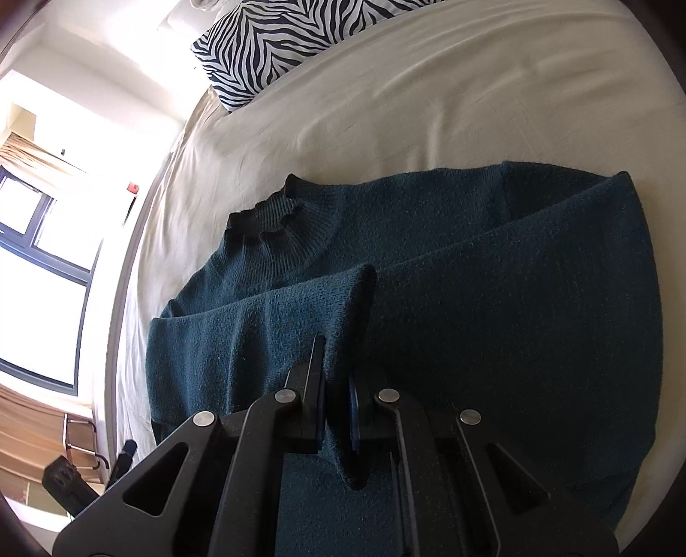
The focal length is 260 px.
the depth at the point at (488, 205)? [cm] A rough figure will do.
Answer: 12
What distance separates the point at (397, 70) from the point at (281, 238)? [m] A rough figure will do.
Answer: 0.22
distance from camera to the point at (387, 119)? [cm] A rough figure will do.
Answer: 20
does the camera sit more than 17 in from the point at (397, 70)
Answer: nope
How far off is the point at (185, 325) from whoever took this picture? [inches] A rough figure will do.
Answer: 10
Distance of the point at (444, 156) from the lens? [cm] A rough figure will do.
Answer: 16
